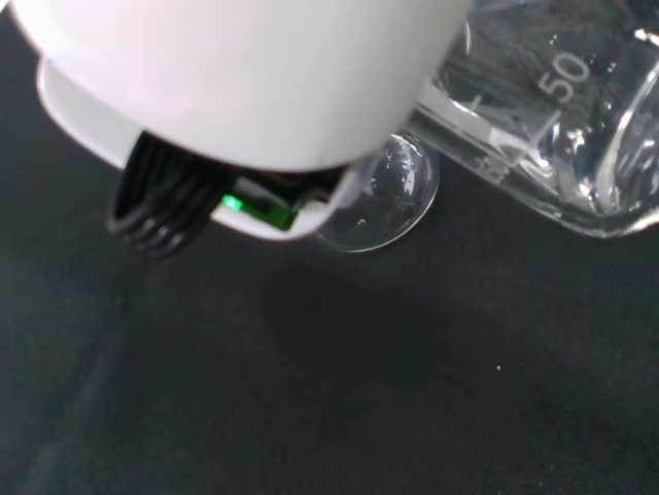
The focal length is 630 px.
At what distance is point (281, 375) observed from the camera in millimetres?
226

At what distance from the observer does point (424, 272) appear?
8.63 inches

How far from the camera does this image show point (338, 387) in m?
0.215

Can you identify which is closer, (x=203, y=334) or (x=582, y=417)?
(x=582, y=417)

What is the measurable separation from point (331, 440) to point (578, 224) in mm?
107

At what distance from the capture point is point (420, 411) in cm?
20.1

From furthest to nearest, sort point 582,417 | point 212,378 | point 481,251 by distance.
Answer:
point 212,378 → point 481,251 → point 582,417

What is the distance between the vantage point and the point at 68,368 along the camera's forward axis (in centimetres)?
26.7

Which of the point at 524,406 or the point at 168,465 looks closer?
the point at 524,406

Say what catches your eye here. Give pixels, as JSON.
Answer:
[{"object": "standing beaker", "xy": [376, 204]}]

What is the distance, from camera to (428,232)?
22.5 centimetres

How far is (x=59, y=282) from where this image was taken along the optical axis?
29.0 centimetres

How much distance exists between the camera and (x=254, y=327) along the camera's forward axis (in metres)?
0.238

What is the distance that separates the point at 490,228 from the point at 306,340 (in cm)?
7.6

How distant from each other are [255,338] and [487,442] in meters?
0.092

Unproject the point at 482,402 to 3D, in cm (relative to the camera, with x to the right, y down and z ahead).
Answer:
(4.6, 4.8, 19.5)

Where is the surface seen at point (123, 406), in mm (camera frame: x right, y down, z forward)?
(-82, 62, 248)

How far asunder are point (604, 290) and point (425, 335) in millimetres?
57
